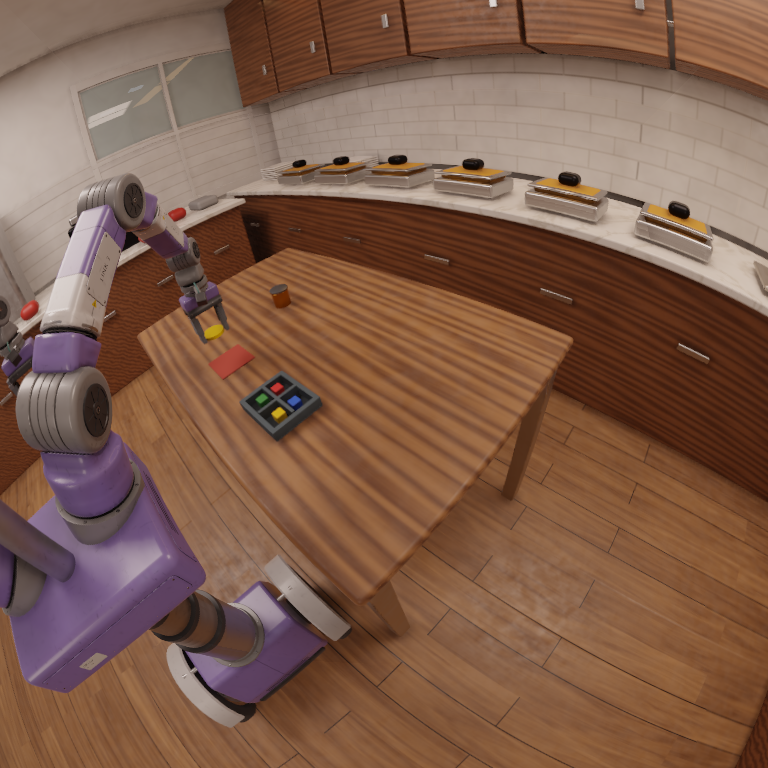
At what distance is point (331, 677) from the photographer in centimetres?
92.7

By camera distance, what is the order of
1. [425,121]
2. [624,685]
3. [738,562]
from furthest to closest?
1. [425,121]
2. [738,562]
3. [624,685]

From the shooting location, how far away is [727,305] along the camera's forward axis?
0.862m

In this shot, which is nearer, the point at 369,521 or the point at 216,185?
the point at 369,521

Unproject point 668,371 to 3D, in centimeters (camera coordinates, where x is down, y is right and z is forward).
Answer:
(-5.4, 123.5, 120.2)

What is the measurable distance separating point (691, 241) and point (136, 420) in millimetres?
3124

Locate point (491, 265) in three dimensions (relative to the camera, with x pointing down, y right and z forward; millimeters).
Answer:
(-571, 518, 1599)

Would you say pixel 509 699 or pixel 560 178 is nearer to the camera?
pixel 509 699

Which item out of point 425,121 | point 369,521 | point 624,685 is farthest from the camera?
point 425,121

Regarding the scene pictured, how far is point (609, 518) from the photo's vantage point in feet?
3.958

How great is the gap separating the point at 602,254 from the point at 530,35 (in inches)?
45.96

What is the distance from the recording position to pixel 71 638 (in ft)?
0.818

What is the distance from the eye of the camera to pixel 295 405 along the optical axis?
74.0 centimetres

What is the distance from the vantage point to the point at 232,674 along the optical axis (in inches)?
26.69

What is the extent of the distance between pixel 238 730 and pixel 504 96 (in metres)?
3.302

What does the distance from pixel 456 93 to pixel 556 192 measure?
121.0 cm

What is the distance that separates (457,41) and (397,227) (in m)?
1.175

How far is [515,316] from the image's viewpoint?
924 millimetres

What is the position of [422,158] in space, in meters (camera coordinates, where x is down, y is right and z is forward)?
(-1.660, 0.283, 2.252)

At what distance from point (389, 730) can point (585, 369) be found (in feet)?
5.645

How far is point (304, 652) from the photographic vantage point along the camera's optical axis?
32.65 inches

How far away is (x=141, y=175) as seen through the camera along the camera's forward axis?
2364mm

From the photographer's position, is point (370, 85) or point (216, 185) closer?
point (370, 85)
